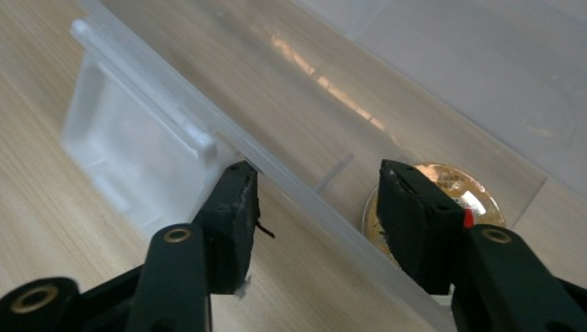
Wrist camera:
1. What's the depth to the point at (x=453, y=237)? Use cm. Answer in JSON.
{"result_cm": 7.0}
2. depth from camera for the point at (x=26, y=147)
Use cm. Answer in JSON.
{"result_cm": 18.2}
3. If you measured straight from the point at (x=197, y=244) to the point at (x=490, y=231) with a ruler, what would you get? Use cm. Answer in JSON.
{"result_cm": 6.6}
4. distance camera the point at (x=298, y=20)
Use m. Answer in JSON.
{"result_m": 0.211}
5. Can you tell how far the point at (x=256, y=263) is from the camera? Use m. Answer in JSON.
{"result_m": 0.165}
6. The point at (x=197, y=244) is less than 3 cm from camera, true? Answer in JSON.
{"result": false}
